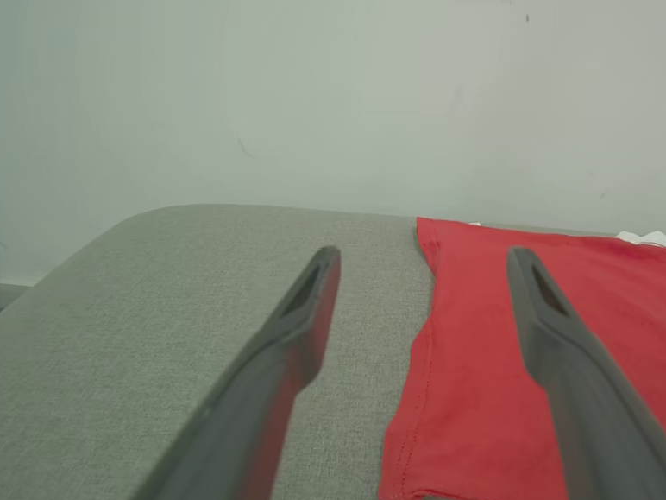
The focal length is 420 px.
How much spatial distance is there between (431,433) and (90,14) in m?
0.658

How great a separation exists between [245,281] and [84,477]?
0.535 ft

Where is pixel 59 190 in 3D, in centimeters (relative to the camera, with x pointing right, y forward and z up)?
(-41.7, 72.9, 9.4)

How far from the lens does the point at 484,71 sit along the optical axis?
53.6 cm

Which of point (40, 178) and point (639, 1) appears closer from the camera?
point (639, 1)

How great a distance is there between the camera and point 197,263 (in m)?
0.399

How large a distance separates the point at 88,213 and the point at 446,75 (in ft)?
1.953

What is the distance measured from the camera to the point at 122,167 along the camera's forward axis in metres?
0.693

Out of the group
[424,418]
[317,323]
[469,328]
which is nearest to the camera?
[317,323]

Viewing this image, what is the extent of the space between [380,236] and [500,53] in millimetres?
318

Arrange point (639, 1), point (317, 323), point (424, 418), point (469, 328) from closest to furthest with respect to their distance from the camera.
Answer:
point (317, 323) → point (424, 418) → point (469, 328) → point (639, 1)

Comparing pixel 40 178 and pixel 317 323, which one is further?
pixel 40 178

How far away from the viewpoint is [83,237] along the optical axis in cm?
76.7

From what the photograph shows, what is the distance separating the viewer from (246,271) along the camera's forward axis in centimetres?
38.2

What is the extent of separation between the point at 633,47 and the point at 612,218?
0.858 ft

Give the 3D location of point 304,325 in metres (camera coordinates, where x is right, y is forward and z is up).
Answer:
(-0.005, 0.082, -0.014)

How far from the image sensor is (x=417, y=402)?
0.251 m

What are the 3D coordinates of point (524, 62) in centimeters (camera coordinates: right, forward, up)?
(25.6, 52.0, 25.5)

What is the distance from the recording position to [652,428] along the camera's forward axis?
0.179 feet

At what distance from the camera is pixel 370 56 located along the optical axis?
55.4 cm

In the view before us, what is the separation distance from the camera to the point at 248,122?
627mm

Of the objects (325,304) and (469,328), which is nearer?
(325,304)

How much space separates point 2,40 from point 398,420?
2.380ft
